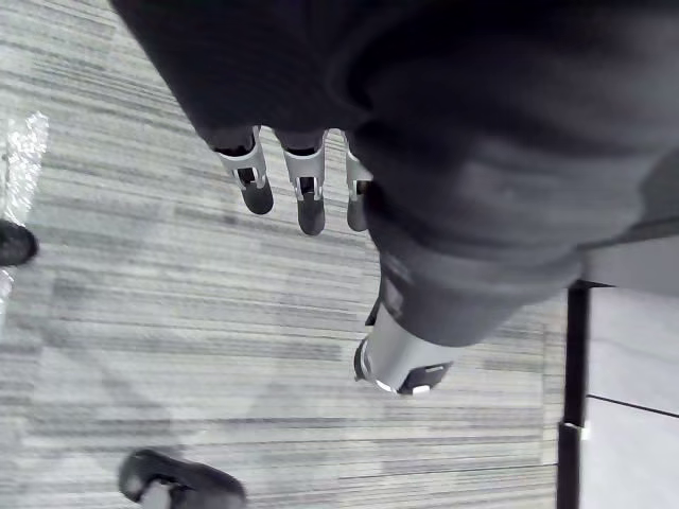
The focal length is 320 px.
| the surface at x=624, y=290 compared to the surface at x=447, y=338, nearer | The surface at x=447, y=338 |
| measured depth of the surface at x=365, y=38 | 5.5 cm |
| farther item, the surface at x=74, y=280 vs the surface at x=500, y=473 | The surface at x=500, y=473 |
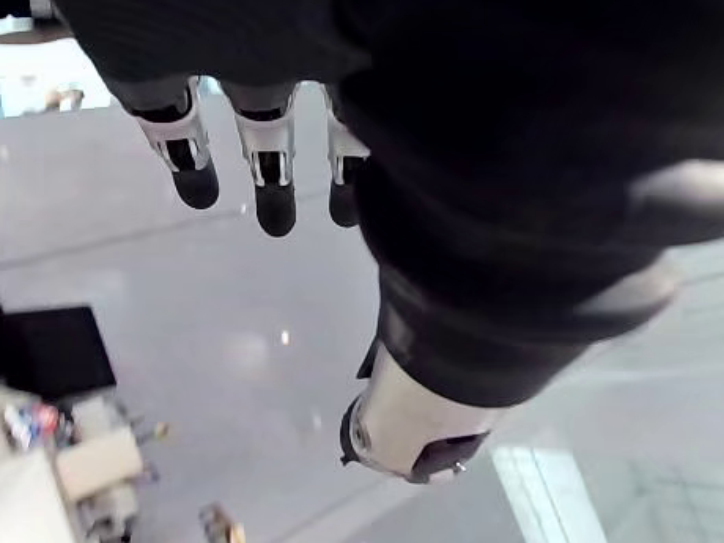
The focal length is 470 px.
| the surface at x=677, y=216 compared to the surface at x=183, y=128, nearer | The surface at x=677, y=216 |
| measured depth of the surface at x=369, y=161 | 8.6 cm |
